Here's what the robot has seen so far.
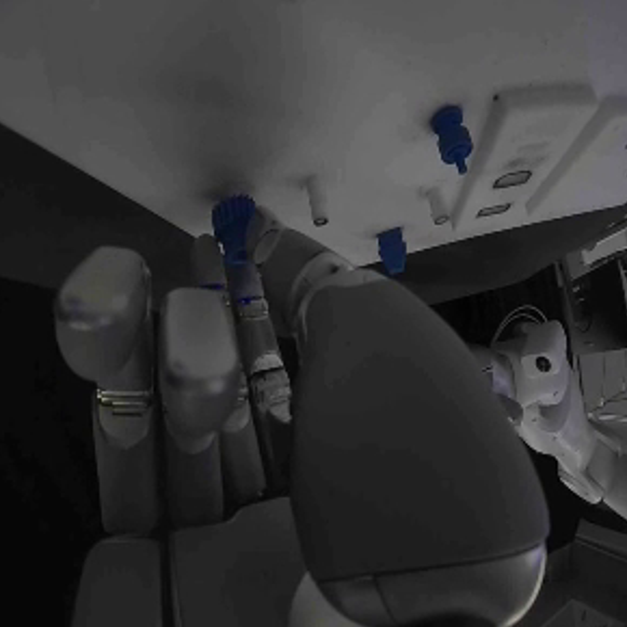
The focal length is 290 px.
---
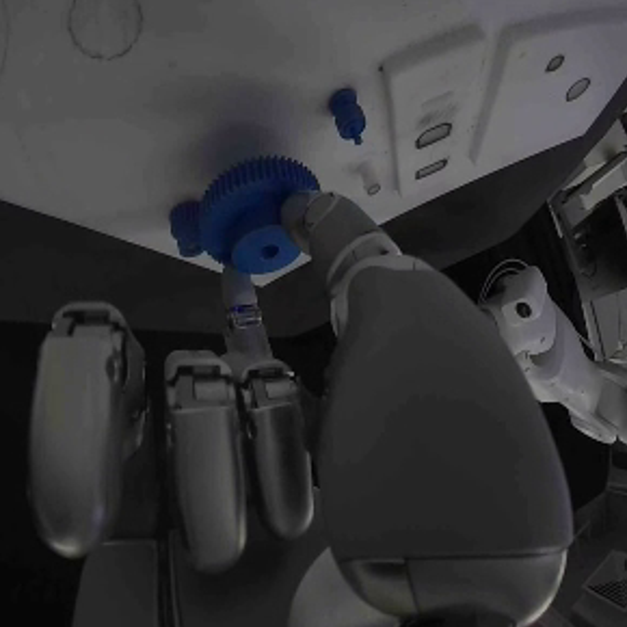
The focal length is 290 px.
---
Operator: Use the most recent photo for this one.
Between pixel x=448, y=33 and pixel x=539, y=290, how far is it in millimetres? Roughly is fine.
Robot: roughly 262 millimeters
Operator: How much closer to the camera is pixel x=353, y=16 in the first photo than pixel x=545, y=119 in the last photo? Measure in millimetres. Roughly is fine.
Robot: 104 millimeters
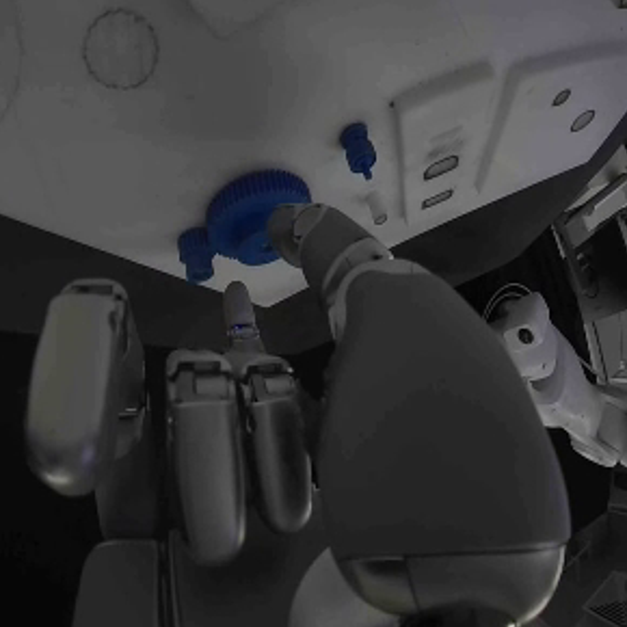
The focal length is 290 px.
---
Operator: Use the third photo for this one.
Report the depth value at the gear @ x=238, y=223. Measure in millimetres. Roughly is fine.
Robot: roughly 142 millimeters
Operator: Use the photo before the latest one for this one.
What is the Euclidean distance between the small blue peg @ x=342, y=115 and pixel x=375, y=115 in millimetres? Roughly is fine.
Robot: roughly 31 millimeters
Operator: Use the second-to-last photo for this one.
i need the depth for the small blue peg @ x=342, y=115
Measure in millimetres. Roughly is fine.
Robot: roughly 123 millimeters
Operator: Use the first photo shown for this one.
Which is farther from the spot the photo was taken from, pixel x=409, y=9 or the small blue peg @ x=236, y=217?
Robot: the small blue peg @ x=236, y=217
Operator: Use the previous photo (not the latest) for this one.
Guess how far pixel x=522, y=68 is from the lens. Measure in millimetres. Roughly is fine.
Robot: roughly 117 millimeters
